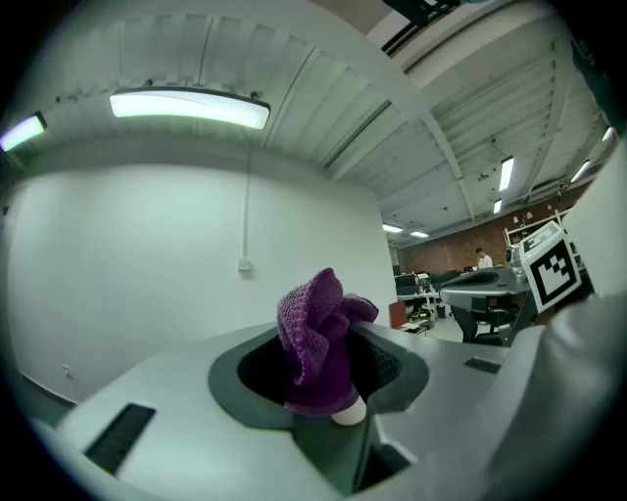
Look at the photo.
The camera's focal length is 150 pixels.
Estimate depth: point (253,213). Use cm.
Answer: Approximately 114.1 cm
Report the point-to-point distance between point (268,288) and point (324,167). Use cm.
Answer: Approximately 155.1 cm
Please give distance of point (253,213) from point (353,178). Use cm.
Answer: Approximately 155.4 cm
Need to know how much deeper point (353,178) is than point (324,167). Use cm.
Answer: Approximately 27.3 cm
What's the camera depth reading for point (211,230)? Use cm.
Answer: Approximately 94.6 cm
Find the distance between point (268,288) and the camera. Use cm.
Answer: Approximately 108.8 cm
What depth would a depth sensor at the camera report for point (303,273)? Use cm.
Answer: Approximately 126.8 cm
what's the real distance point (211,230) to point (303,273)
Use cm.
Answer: Approximately 80.8 cm
